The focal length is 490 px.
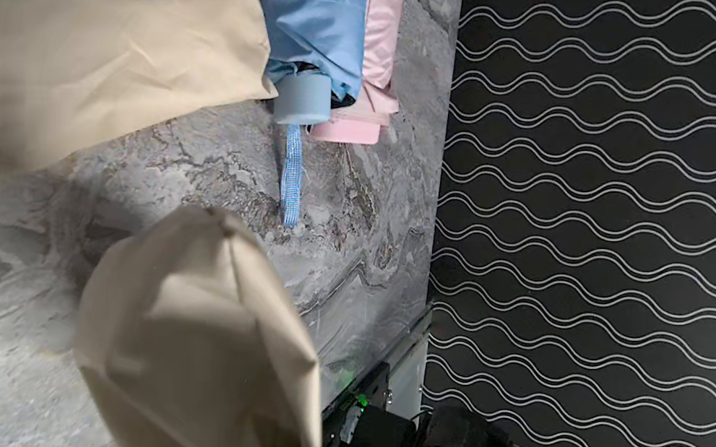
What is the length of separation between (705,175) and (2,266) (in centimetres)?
70.2

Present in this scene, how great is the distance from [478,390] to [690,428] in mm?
259

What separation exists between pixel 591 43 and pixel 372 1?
0.457 metres

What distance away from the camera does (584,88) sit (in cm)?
65.8

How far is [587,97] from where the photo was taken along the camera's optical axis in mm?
657

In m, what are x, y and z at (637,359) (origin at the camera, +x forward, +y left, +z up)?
(0.670, -0.358, -0.165)

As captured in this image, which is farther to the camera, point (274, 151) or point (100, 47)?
point (274, 151)

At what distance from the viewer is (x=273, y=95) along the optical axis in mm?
242

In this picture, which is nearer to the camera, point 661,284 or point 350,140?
point 350,140

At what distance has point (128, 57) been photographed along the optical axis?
15.1 cm

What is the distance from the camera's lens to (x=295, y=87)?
0.854 ft

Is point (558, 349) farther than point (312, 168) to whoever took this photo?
Yes

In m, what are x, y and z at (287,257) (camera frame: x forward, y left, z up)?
(0.356, 0.054, -0.023)

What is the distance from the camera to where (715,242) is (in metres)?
0.617

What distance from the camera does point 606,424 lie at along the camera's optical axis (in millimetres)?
697

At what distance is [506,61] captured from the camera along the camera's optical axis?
69.4 cm
